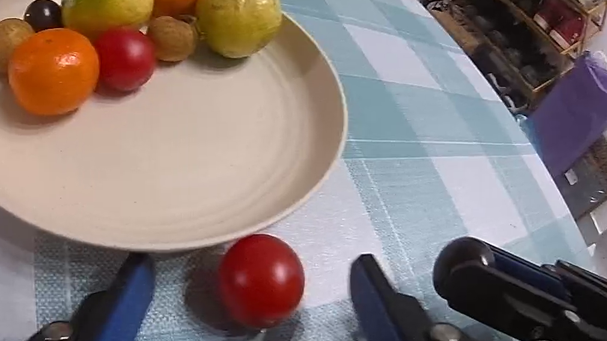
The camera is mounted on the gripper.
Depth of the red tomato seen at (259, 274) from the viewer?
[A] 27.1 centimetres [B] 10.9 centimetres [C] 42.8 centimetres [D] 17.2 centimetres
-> [B]
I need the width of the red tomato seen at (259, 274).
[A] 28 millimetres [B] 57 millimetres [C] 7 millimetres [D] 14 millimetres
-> [A]
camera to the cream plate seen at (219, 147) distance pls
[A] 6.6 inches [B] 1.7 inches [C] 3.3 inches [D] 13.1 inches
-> [A]
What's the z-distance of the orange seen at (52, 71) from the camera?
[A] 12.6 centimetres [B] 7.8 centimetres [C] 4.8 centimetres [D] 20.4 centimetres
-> [A]
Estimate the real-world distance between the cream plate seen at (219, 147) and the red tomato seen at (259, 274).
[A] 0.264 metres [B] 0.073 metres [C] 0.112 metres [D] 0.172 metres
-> [B]
